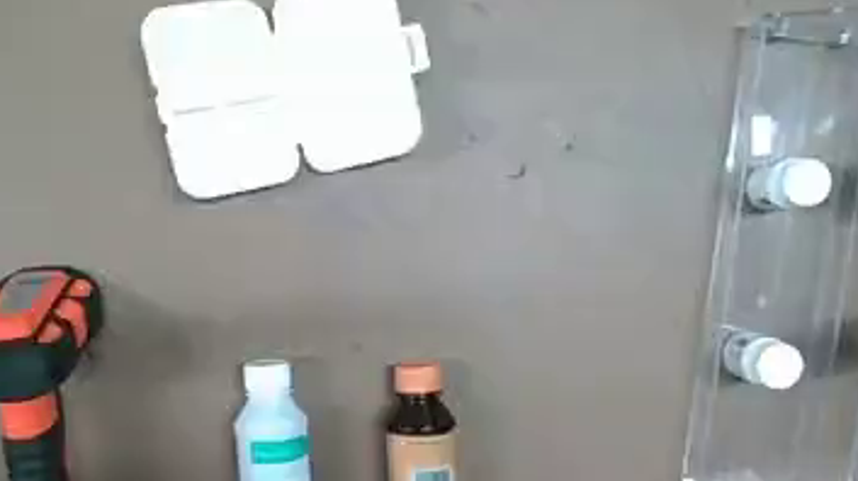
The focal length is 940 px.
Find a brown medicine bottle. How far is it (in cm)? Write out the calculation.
Location: (419, 443)
Edge pixels: (385, 444), (455, 444)
Size in the image = 455 − 385 = 70 px
Real size ≈ 4.3 cm
Distance = focal length × real size / size in the image = 940 × 4.3 / 70 = 57.7 cm
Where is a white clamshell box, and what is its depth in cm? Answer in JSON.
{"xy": [285, 81], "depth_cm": 55.6}
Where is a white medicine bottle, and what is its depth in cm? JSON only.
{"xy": [268, 443], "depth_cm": 57.1}
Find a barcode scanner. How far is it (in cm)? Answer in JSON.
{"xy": [30, 423], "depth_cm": 51.4}
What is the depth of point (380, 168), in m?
0.58
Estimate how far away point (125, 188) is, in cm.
58.2
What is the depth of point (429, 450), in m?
0.57
